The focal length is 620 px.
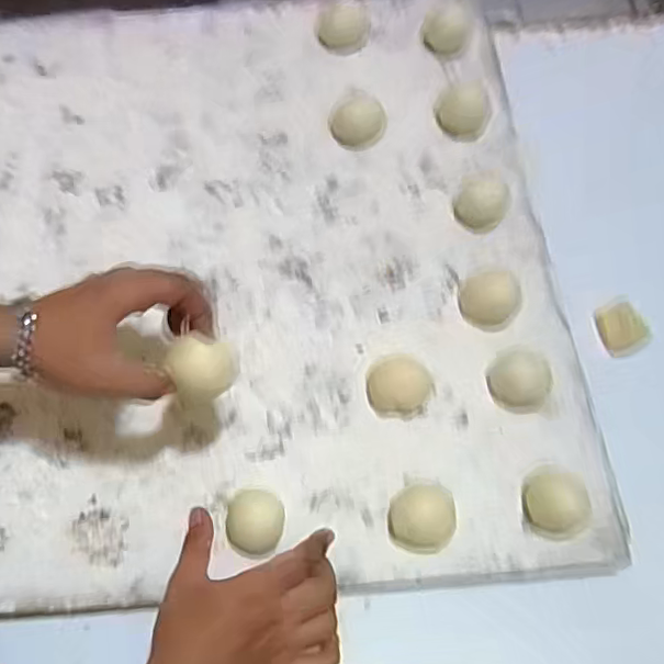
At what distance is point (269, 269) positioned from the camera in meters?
0.577

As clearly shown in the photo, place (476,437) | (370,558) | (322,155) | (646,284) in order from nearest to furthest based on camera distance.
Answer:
(370,558) → (476,437) → (322,155) → (646,284)

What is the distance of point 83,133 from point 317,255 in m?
0.266

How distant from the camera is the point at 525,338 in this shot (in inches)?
23.34

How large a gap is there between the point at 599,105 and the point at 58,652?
753mm

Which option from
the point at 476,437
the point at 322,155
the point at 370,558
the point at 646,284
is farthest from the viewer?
the point at 646,284

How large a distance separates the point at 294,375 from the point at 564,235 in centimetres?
39.4

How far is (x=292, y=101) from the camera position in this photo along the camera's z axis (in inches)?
25.06

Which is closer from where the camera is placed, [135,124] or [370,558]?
[370,558]

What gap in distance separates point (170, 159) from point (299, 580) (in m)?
0.403

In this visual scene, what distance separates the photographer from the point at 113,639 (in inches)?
18.98

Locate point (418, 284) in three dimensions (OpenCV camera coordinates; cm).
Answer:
(7.3, -4.3, 59.8)

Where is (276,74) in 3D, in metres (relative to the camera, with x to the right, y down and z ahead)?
(-0.062, -0.264, 0.639)

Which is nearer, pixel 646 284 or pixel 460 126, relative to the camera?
pixel 460 126

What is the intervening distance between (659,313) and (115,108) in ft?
2.090

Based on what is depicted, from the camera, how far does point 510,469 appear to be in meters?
0.558

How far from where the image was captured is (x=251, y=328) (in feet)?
1.814

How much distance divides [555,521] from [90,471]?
381 mm

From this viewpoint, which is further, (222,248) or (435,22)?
(435,22)

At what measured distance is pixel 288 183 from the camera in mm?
609

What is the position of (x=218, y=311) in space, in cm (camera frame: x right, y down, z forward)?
(-10.4, -1.9, 54.7)

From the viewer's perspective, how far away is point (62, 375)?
1.191 ft

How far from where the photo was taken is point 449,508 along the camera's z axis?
0.514m
